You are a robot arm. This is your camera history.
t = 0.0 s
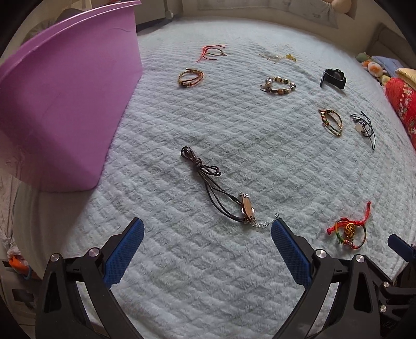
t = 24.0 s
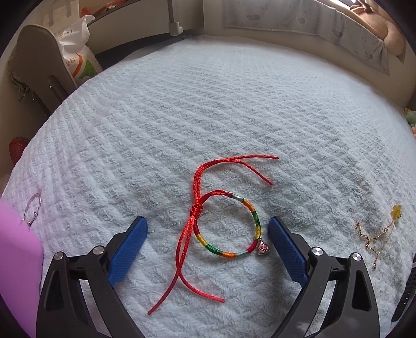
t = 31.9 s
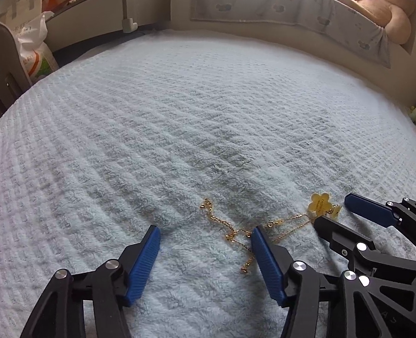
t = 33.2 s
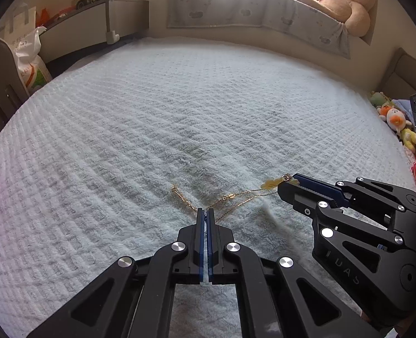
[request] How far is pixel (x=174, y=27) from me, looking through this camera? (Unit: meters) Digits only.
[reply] 0.701
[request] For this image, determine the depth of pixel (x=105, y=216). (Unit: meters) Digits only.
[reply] 0.131
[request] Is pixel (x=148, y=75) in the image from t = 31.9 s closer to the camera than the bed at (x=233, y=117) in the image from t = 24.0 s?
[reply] No.
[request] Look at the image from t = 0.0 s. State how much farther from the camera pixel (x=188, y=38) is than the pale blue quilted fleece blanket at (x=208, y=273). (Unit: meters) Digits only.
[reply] 0.288
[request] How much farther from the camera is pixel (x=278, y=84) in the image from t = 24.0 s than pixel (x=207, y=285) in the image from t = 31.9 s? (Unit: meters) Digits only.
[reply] 0.134
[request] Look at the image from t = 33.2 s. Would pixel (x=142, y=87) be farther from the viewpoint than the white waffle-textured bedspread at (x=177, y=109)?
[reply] Yes.
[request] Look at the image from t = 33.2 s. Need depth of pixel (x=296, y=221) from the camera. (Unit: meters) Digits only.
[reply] 0.145
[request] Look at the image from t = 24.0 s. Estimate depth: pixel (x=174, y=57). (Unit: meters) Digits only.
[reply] 0.348
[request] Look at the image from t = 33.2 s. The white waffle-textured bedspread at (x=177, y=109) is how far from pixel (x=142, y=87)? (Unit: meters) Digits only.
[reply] 0.121
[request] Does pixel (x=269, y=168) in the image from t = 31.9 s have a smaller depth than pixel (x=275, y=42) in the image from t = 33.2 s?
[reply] Yes.
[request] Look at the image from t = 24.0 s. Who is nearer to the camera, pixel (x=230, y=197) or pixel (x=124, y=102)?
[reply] pixel (x=230, y=197)
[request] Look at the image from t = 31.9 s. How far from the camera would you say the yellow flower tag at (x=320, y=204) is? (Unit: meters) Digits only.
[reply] 0.123
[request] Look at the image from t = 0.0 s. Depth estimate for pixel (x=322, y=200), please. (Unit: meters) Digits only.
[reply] 0.148
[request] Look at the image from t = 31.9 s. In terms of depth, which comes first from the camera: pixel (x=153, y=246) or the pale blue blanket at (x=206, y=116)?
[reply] pixel (x=153, y=246)
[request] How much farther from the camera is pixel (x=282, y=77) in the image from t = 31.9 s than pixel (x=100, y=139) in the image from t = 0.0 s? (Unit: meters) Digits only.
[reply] 0.156
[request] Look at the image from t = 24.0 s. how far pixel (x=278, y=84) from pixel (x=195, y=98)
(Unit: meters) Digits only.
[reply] 0.152
